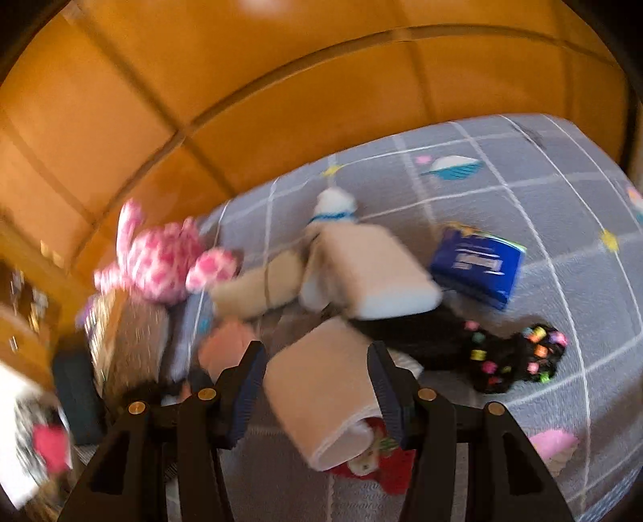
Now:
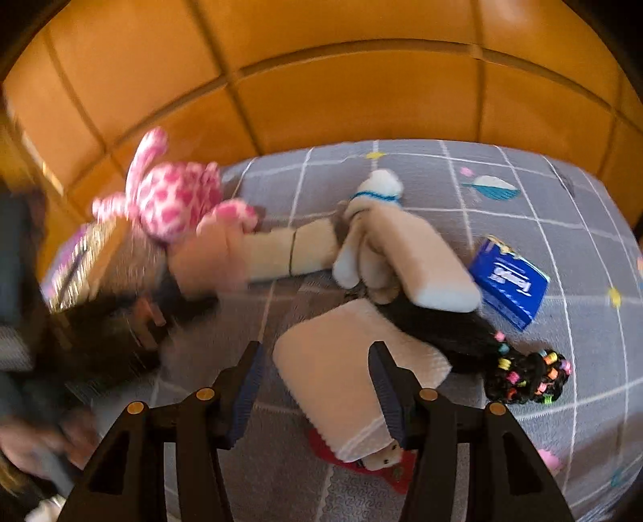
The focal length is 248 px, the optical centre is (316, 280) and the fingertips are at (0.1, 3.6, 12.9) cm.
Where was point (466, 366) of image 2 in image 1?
[442, 363]
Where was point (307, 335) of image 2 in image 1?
[290, 359]
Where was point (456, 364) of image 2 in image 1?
[429, 364]
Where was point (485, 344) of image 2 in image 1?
[458, 337]
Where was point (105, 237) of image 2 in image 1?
[108, 309]
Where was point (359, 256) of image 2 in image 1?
[323, 278]
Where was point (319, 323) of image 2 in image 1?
[299, 347]
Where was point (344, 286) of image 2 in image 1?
[314, 310]
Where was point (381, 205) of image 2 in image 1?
[329, 226]
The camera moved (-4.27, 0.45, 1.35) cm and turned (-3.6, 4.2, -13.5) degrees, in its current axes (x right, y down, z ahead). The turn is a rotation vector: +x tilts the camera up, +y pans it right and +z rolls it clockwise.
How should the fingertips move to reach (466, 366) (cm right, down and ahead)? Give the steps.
Match in image 1: (442, 363)
Lens distortion: too large to triangulate
Depth by eye ≈ 13.6 cm
Right of the camera ≈ 10.0 cm
Down from the camera ≈ 5.7 cm
Offset = (right, down, depth) − fingertips = (10.0, 5.7, 13.6) − (0.1, 3.6, 12.9) = (9.9, 2.1, 0.7) cm
Between the fingers? no
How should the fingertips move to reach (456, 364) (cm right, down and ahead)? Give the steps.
Match in image 1: (429, 364)
Lens distortion: too large to triangulate
Depth by eye ≈ 14.1 cm
Right of the camera ≈ 9.5 cm
Down from the camera ≈ 5.7 cm
Offset = (right, down, depth) − fingertips = (9.5, 5.7, 14.1) − (0.1, 3.6, 12.9) = (9.4, 2.1, 1.2) cm
Between the fingers? no
